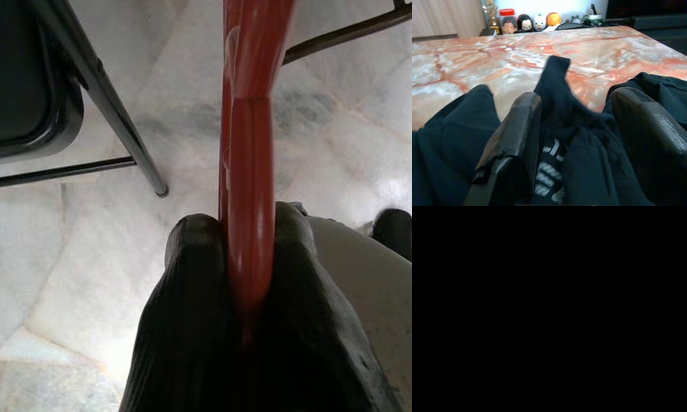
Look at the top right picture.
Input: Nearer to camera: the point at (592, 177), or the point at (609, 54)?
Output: The point at (592, 177).
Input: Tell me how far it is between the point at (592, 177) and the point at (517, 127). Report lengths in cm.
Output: 8.8 cm.
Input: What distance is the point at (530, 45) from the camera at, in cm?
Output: 56.8 cm.
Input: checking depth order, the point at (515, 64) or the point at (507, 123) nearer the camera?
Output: The point at (507, 123).
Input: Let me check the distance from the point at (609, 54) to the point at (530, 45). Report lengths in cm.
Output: 24.9 cm.
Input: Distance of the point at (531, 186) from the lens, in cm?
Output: 6.5 cm.
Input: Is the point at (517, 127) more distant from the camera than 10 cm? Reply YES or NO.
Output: NO.
